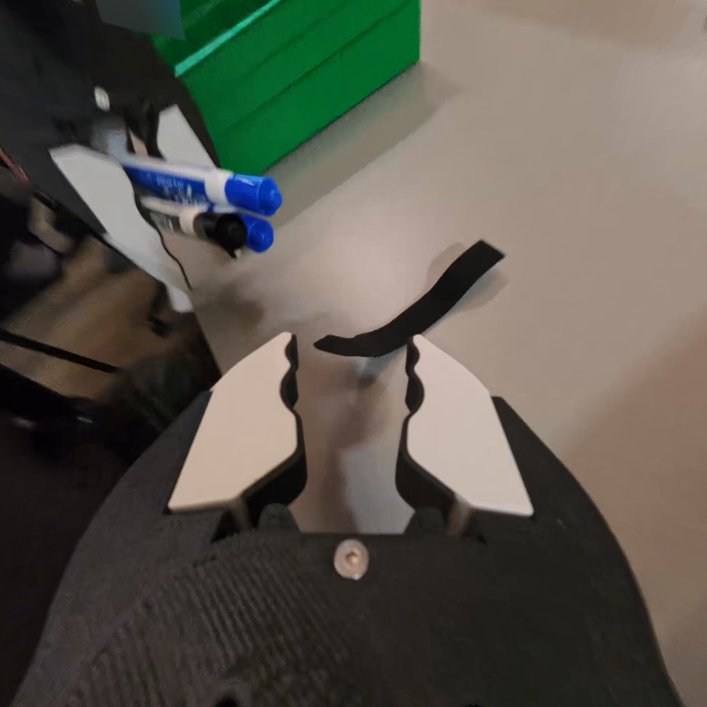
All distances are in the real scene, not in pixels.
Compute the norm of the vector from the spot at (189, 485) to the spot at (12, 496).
226 mm.
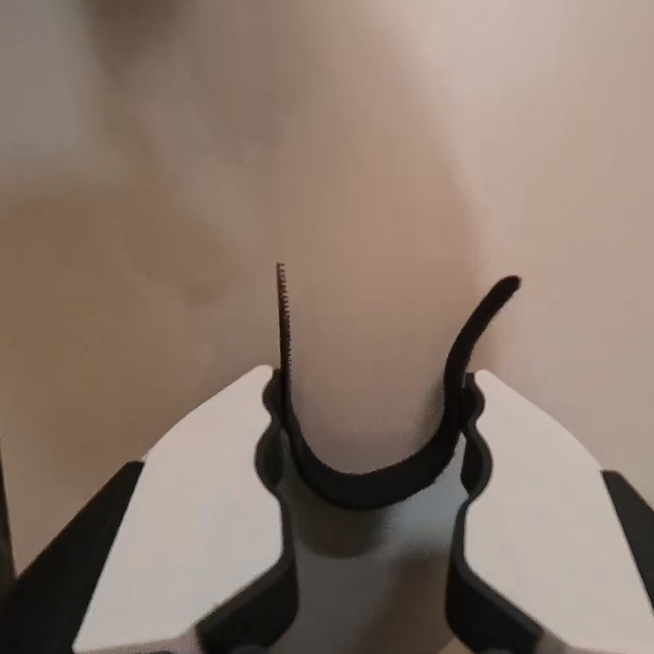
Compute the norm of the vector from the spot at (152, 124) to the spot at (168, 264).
44 mm.
